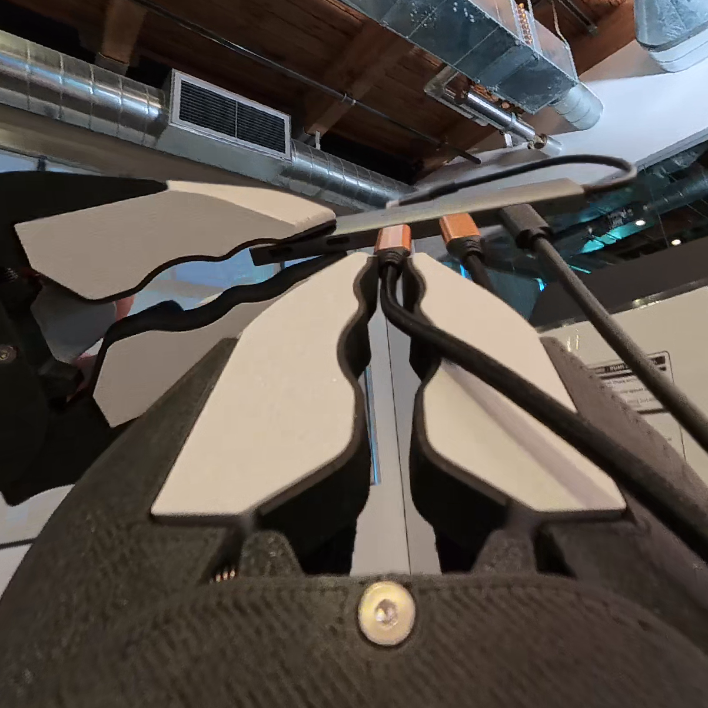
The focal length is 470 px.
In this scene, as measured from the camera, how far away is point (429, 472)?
7.4cm

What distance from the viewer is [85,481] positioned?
0.247ft

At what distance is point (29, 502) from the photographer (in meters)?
2.557

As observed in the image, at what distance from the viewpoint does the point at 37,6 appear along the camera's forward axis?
95.79 inches

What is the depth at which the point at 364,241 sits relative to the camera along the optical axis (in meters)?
0.165

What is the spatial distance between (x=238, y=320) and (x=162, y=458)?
0.085m

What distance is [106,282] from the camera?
0.144 metres

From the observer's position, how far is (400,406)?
12.674ft

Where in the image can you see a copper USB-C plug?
(391, 239)

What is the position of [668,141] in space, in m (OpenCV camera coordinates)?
(1.745, -1.183, 2.324)

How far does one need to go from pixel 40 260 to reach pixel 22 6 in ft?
11.057

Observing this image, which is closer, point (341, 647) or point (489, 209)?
point (341, 647)

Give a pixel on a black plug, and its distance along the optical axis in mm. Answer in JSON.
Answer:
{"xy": [523, 222], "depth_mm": 140}

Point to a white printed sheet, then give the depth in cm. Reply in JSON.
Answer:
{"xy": [697, 343], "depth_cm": 39.8}

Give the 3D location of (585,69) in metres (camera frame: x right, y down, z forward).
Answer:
(1.526, -1.882, 2.737)

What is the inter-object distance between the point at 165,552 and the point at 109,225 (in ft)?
0.350

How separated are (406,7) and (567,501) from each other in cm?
225.8

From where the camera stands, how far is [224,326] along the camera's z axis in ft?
0.514

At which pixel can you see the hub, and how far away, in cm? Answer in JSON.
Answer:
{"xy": [471, 207], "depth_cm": 15.0}
